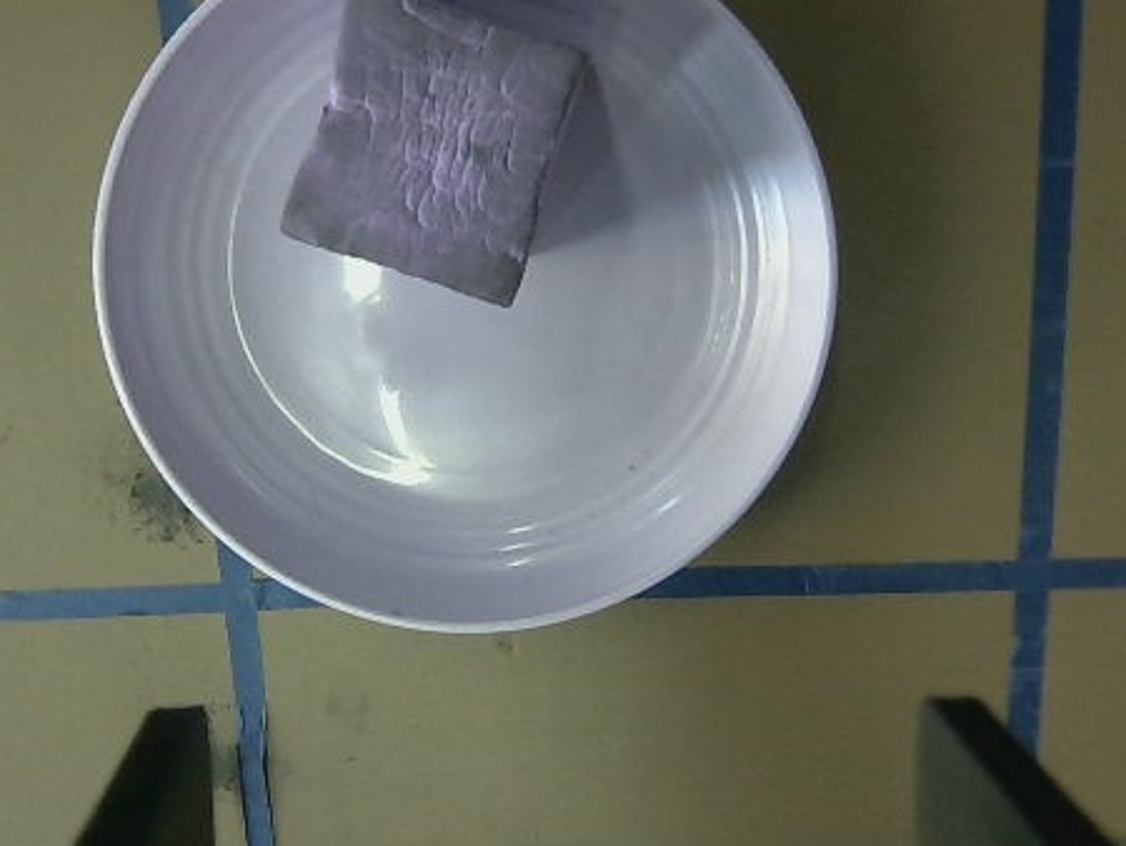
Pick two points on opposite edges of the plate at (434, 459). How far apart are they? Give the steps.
Actual size ≈ 19.9 cm
Opposite edges: (93, 265), (834, 265)
Size in the image = 834 − 93 = 741 px
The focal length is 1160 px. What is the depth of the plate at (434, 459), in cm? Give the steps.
Depth = focal length × actual size ÷ size in the image = 1160 × 19.9 ÷ 741 = 31.2 cm
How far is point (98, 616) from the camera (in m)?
0.37
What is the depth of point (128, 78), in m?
0.33
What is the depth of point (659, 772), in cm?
36.6
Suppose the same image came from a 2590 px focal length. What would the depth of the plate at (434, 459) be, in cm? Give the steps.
Depth = focal length × actual size ÷ size in the image = 2590 × 19.9 ÷ 741 = 69.6 cm
